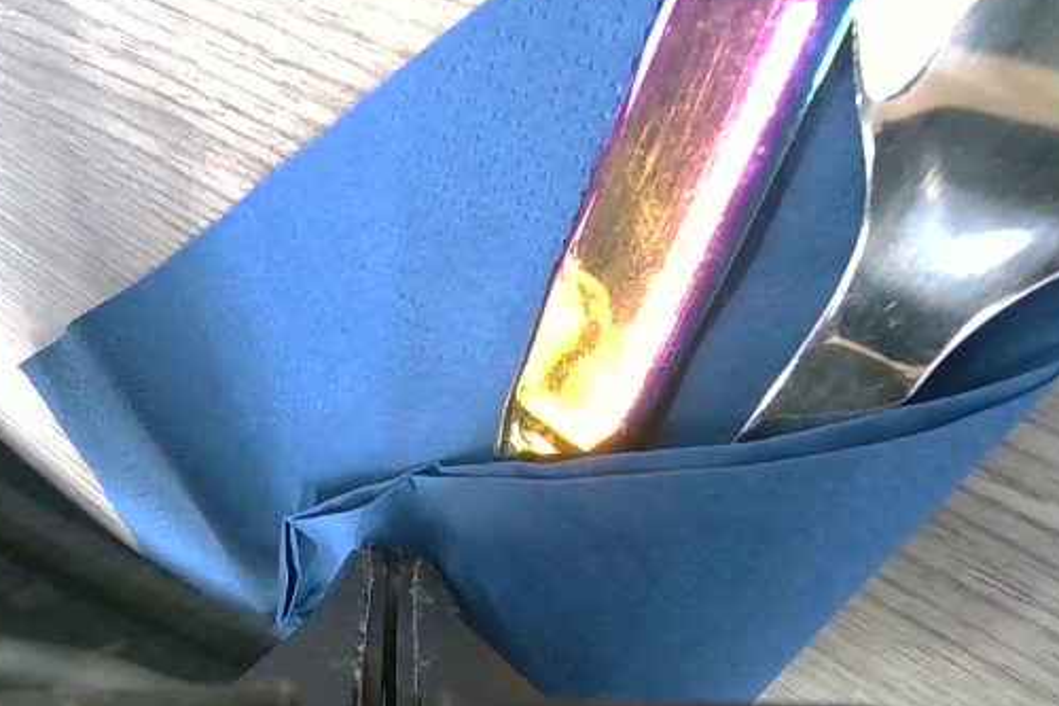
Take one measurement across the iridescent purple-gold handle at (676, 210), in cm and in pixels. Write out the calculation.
Physical span ≈ 1.8 cm
Edges: (596, 175), (740, 239)
Span in the image = sqrt((740 - 596)^2 + (239 - 175)^2) = 158 px
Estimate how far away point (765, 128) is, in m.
0.083
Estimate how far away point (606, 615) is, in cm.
11.6
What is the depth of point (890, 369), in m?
0.085
